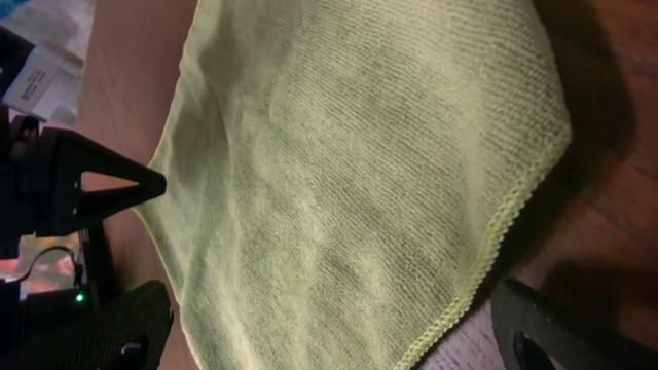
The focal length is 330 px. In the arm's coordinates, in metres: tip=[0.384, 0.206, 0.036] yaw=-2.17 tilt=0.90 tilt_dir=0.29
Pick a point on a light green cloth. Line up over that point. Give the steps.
Light green cloth: at (366, 135)
Going straight down, the gripper lands at: (412, 282)
Offset right in the image ≈ -0.022 m
Offset up in the image ≈ 0.061 m
Image right, in the arm's axes = (cos(yaw), sin(yaw)) = (cos(-2.17), sin(-2.17)) = (-0.564, -0.826)
Image up, in the arm's axes = (-sin(yaw), cos(yaw)) = (0.826, -0.564)
Move = offset right × image right + offset up × image up = -0.022 × (-0.564, -0.826) + 0.061 × (0.826, -0.564) = (0.063, -0.016) m
Target = tip + move = (0.384, 0.206) + (0.063, -0.016) = (0.447, 0.190) m
Distance to move = √(0.063² + (-0.016)²) = 0.065 m
Lined up before the move (within 0.02 m)? 0.065 ≥ 0.02, so no
